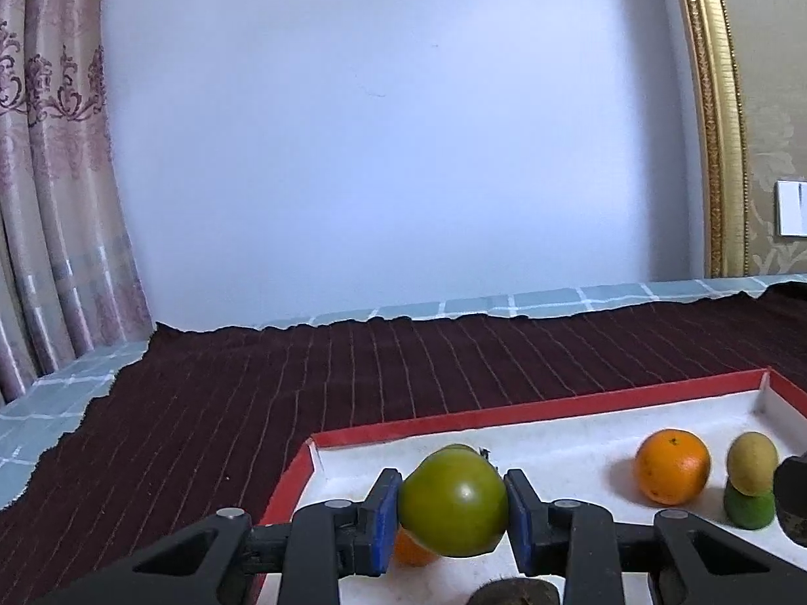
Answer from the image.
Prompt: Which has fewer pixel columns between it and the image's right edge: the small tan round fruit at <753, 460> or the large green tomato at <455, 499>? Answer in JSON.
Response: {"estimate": "the small tan round fruit"}

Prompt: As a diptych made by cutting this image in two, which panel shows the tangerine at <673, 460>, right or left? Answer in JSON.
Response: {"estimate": "right"}

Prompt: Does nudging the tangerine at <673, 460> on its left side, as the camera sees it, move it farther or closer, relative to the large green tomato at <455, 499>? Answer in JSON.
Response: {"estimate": "farther"}

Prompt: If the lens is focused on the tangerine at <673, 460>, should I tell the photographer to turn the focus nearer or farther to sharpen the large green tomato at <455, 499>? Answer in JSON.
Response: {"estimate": "nearer"}

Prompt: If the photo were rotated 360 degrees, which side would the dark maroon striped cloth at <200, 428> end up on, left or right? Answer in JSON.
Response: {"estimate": "left"}

